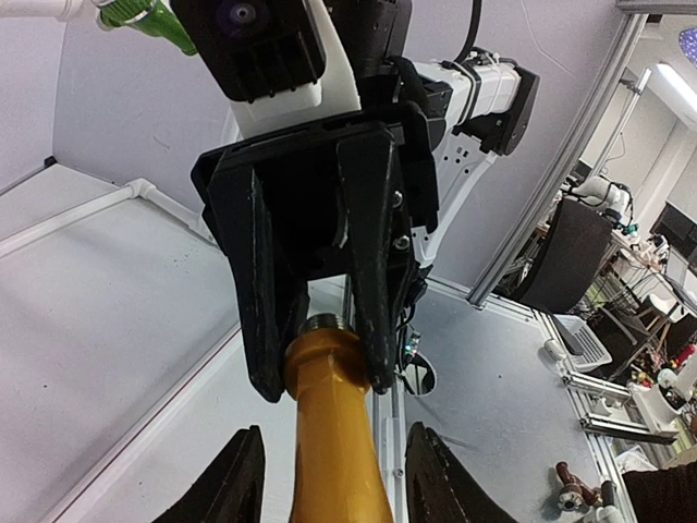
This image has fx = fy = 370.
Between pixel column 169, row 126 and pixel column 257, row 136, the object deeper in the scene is pixel column 169, row 126.
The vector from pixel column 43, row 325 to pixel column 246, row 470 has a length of 18.7 in.
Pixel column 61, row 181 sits 24.3 in from the camera.
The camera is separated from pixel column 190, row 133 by 25.8 in.
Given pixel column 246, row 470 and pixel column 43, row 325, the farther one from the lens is pixel column 43, row 325.
